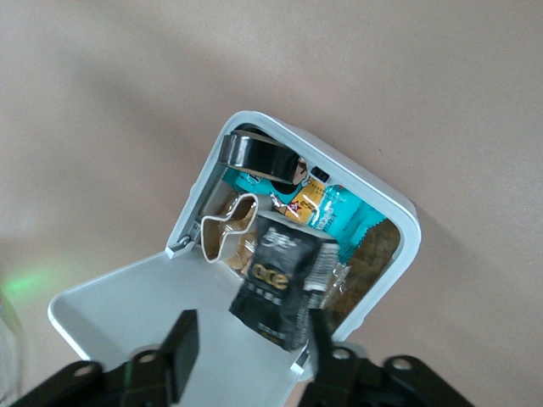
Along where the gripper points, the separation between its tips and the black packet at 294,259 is 30 mm.
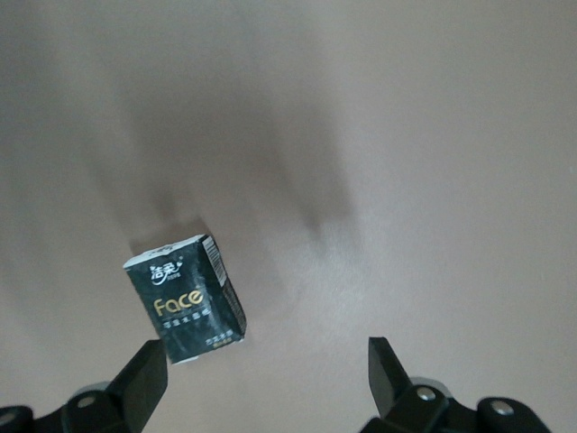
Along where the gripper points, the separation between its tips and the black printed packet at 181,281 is 49 mm.
